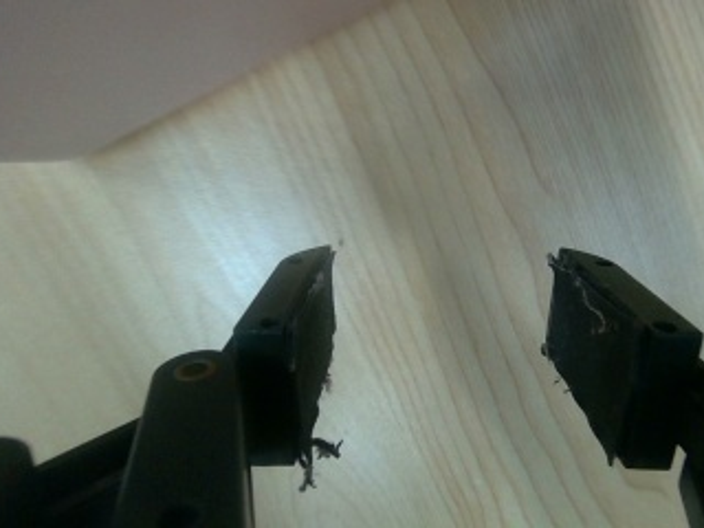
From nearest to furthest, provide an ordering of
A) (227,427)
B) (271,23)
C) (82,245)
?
(227,427) < (271,23) < (82,245)

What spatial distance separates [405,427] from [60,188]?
0.151 meters

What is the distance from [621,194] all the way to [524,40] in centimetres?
6.4

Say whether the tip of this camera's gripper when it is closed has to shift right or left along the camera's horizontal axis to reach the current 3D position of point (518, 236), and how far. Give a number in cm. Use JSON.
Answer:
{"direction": "right", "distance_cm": 4.1}

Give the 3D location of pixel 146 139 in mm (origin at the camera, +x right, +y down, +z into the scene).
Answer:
(-69, -42, 167)

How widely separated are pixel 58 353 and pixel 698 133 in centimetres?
24.4

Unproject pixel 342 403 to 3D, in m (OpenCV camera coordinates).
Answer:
(-0.003, 0.054, 0.185)

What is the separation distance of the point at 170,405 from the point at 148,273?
12.5 centimetres

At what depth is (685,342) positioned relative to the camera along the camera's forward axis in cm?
6.5

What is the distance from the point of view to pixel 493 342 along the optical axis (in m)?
0.177

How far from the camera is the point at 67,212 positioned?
0.571 ft

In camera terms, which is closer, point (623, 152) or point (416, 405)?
point (623, 152)

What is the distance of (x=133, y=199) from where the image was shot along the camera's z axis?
172 mm

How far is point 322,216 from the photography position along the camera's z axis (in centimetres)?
17.0

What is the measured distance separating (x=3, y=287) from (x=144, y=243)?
0.053 meters

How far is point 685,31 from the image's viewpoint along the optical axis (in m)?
0.150

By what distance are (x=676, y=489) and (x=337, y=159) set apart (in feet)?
0.636

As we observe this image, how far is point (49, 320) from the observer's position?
0.600 feet

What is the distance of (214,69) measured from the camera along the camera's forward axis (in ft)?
0.501

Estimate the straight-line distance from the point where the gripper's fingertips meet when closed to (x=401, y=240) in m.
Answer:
0.061

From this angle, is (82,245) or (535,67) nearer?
(535,67)

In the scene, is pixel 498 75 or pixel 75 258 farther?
pixel 75 258

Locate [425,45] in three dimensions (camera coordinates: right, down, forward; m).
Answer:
(0.025, -0.072, 0.156)

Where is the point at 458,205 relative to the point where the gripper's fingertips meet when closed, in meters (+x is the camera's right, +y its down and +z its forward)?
(0.019, -0.027, 0.056)

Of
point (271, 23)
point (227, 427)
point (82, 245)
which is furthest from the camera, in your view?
point (82, 245)

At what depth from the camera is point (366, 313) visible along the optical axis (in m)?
0.177

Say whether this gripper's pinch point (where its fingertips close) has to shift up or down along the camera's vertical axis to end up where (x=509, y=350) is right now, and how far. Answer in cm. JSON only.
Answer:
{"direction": "down", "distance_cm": 2.7}
